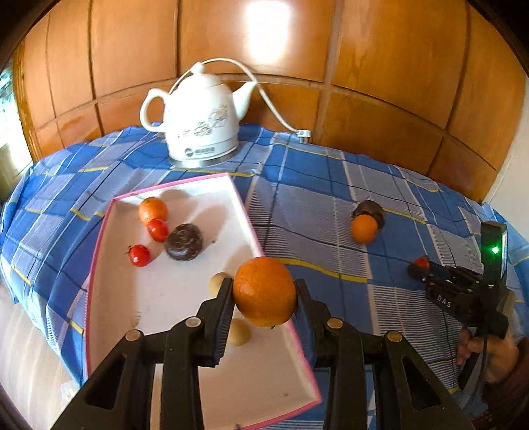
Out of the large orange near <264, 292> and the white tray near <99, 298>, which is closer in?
large orange
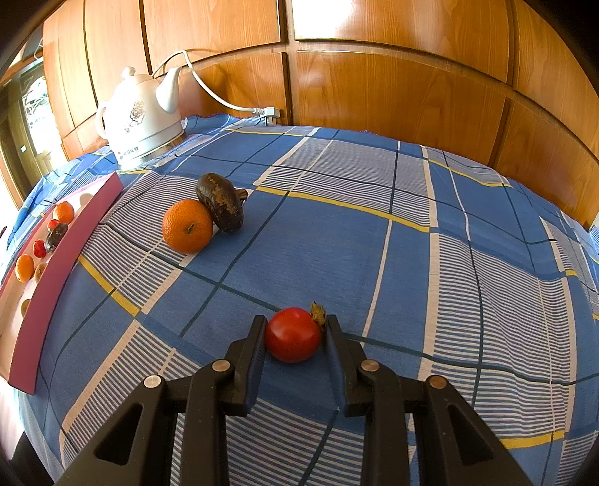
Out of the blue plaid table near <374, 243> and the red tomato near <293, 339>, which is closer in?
red tomato
